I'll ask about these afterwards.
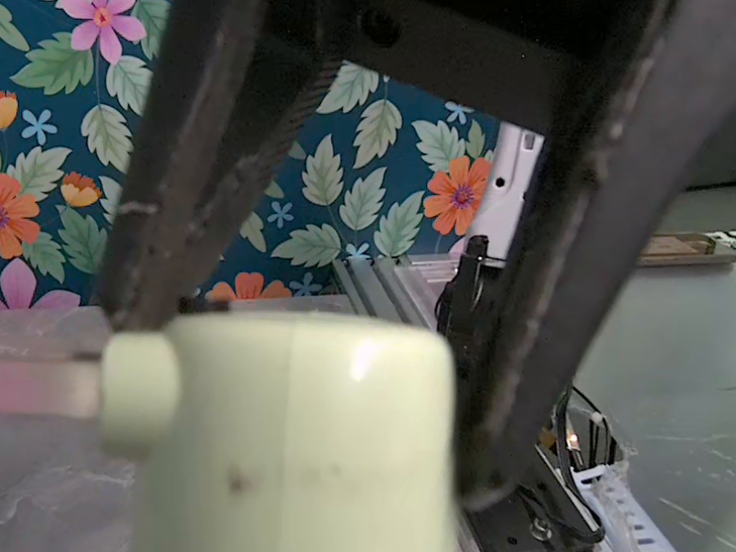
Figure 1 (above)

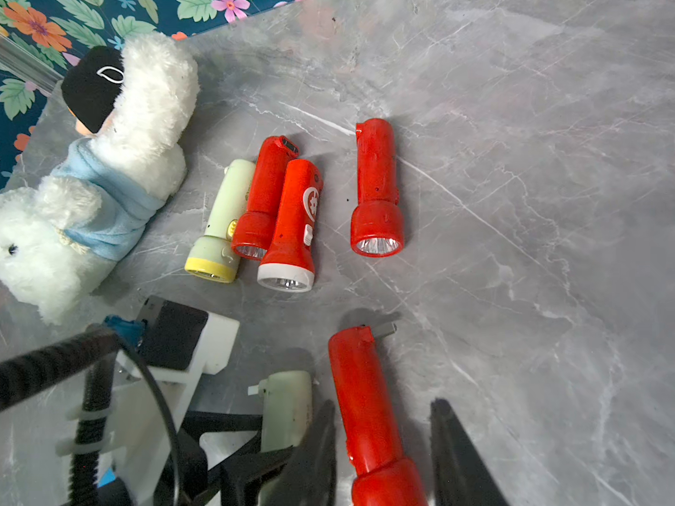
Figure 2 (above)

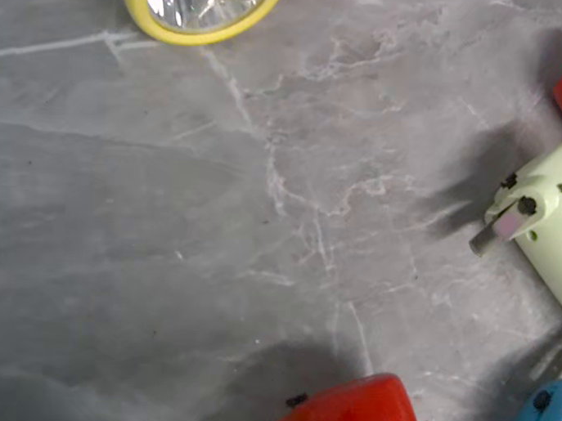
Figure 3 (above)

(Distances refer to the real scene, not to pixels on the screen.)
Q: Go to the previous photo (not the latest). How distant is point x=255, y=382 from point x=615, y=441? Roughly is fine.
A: 0.27 m
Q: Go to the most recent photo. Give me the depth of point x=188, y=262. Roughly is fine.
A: 0.17 m
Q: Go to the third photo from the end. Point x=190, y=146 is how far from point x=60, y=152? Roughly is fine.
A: 0.63 m
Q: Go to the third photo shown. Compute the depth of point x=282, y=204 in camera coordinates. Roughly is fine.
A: 0.18 m
